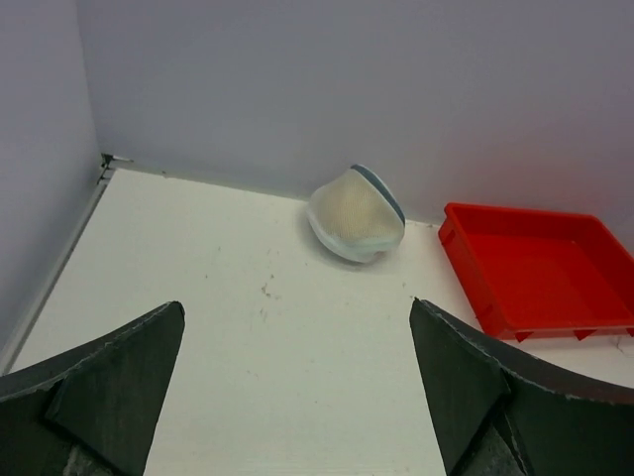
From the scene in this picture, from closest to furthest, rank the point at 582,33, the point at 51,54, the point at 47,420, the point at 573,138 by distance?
1. the point at 47,420
2. the point at 51,54
3. the point at 582,33
4. the point at 573,138

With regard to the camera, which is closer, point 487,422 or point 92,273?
point 487,422

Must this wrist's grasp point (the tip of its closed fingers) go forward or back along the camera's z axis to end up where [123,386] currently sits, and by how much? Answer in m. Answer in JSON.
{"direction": "back", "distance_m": 0.050}

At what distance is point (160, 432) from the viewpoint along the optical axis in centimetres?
45.3

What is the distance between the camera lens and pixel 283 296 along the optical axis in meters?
0.628

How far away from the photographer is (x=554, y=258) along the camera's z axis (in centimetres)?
88.4

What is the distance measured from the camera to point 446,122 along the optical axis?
0.717 m

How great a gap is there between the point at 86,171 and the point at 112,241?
176mm

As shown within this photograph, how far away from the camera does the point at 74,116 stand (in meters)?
0.612

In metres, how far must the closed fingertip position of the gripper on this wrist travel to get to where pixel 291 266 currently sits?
0.527

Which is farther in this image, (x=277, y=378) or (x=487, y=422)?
(x=277, y=378)

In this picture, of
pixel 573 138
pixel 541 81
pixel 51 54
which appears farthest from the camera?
pixel 573 138

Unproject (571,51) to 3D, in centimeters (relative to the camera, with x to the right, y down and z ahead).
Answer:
(40.8, -31.3, 62.9)

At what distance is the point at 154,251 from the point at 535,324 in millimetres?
631

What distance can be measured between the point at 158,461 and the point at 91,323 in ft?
0.671

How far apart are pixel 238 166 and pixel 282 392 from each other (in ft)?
1.464

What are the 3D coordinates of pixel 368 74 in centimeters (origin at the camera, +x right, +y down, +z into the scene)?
(7.5, -27.9, 64.6)

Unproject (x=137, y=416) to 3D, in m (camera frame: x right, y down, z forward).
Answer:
(-0.052, 0.049, 0.106)

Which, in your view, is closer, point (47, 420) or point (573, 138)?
point (47, 420)

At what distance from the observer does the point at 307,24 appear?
58.6cm

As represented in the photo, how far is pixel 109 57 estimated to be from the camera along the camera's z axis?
610 millimetres

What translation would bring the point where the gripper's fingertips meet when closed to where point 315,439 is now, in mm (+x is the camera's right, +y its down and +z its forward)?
(-2, 231, 345)

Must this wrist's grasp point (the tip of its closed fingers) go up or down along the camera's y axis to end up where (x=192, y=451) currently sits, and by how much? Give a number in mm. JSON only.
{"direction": "down", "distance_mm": 223}

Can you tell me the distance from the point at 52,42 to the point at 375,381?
65.2cm

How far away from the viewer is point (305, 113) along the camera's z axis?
69.3cm

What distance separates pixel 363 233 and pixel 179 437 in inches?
15.86

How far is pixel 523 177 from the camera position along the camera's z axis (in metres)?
0.819
